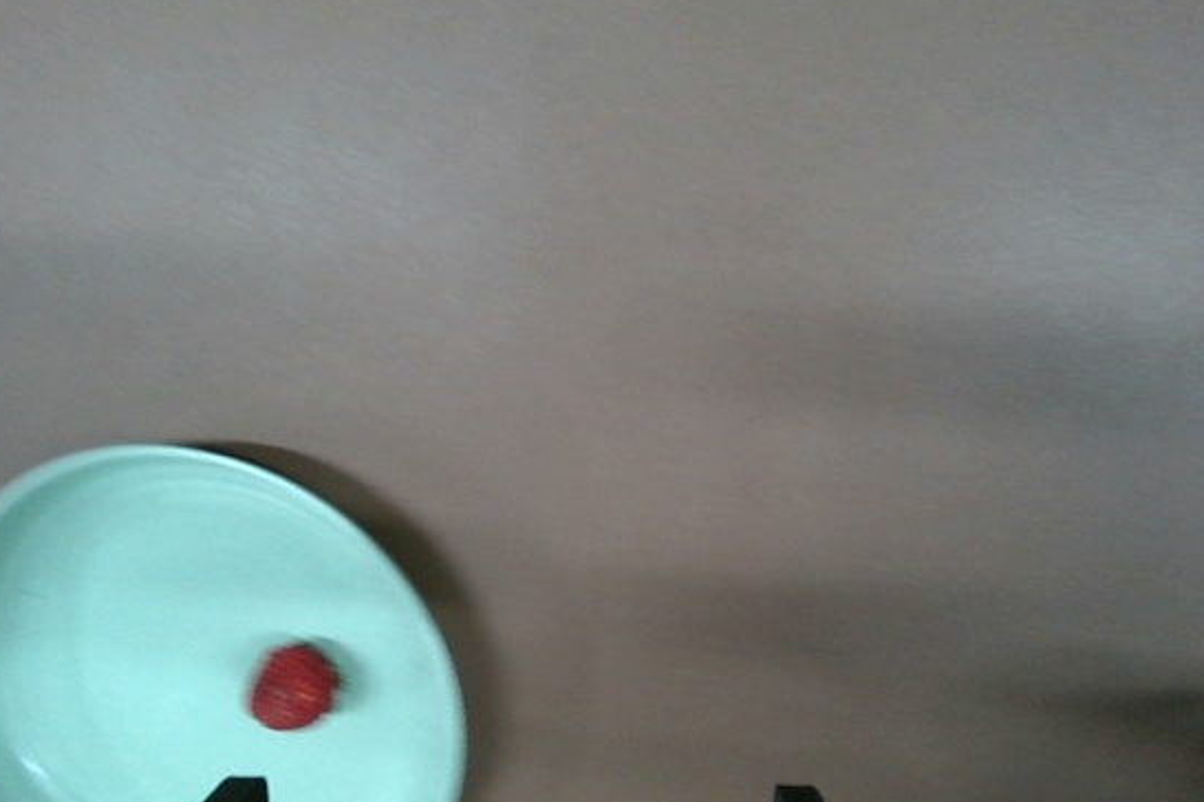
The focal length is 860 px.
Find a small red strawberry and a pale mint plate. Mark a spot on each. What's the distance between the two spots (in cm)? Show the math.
Small red strawberry: pixel (296, 686), depth ≈ 29.9 cm
Pale mint plate: pixel (115, 598), depth ≈ 32.2 cm
Gap in the image plane ≈ 8.1 cm
Depth gap = 32.2 - 29.9 = 2.3 cm
Straight-line distance = √(gap in the image plane² + depth gap²) = √(8.1² + 2.3²) = 8.4 cm
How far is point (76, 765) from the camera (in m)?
0.34
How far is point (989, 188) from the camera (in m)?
0.26
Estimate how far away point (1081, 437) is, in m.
0.28
